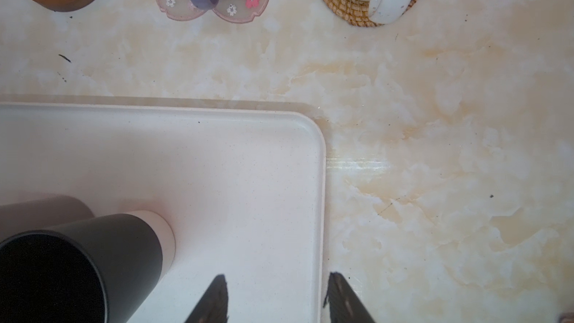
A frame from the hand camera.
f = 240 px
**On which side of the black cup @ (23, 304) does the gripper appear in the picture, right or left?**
right

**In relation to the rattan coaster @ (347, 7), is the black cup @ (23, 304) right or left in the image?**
left

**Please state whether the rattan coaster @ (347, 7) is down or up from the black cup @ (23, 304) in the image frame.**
up

